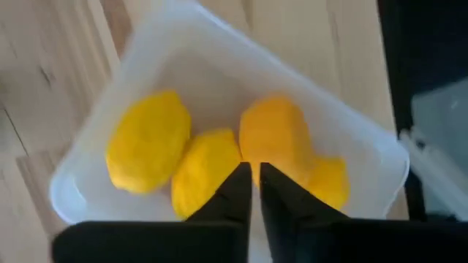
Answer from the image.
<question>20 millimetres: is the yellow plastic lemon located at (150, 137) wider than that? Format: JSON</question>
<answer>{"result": true}</answer>
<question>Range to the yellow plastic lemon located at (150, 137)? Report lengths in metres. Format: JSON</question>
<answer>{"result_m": 0.140}</answer>
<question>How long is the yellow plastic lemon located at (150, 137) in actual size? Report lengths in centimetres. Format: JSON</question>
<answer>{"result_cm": 6.8}</answer>
